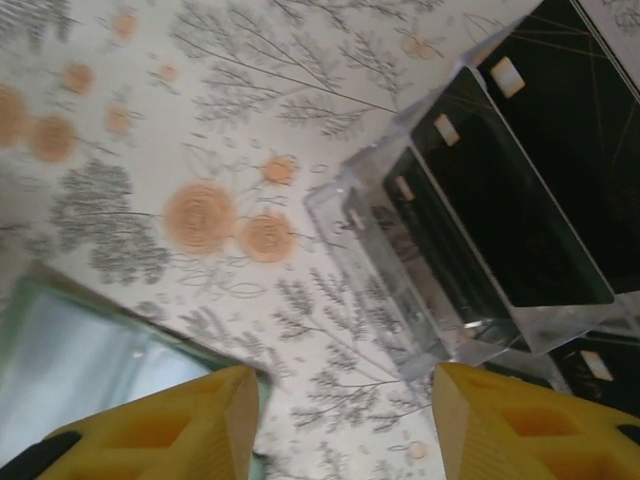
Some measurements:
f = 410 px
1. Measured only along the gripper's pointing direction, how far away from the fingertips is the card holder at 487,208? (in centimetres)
6.7 centimetres.
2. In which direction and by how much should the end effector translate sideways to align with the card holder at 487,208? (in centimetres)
Right 5.2 centimetres.
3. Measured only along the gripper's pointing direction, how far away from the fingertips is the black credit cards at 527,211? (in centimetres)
5.4 centimetres.
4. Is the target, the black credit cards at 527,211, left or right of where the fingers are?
Right.
